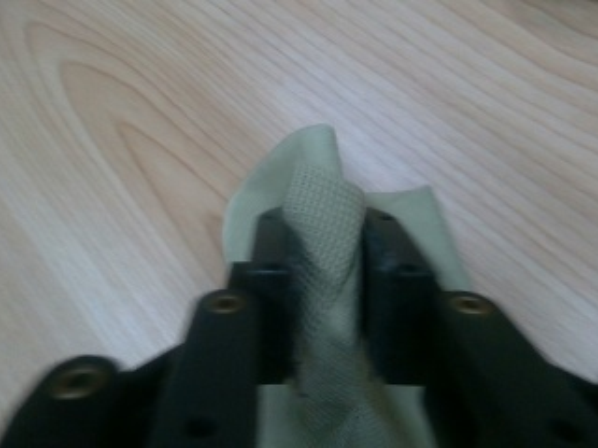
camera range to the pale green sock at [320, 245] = 4 inches
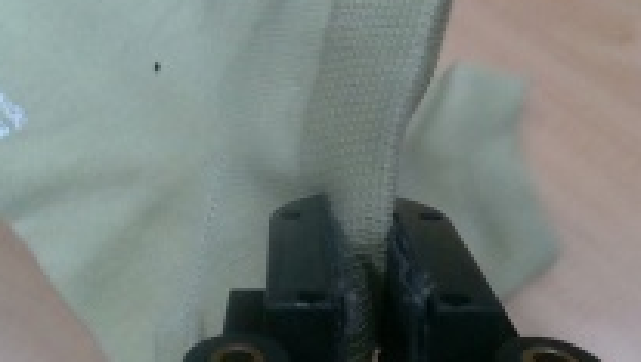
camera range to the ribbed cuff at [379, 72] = 4 inches
